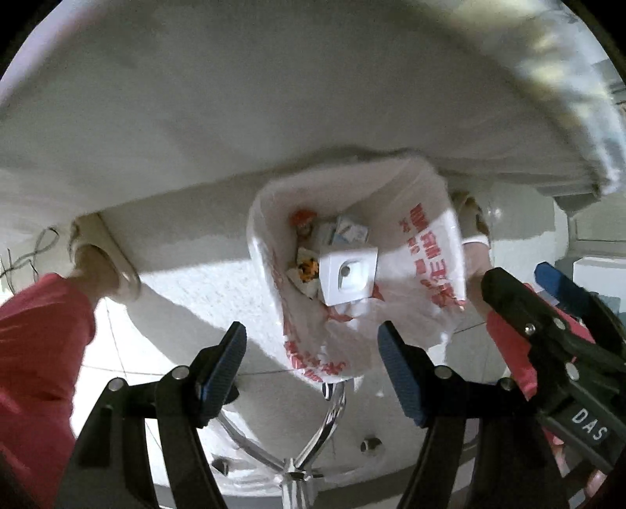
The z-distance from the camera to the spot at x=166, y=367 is 42.2 centimetres.
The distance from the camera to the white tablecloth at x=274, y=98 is 9.3 centimetres.
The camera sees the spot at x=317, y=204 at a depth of 33.1 centimetres.
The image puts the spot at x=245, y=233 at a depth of 43.1 centimetres.
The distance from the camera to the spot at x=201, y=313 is 42.9 centimetres.
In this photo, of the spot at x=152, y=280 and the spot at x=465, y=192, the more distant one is the spot at x=465, y=192.
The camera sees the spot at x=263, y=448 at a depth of 46.2 centimetres.
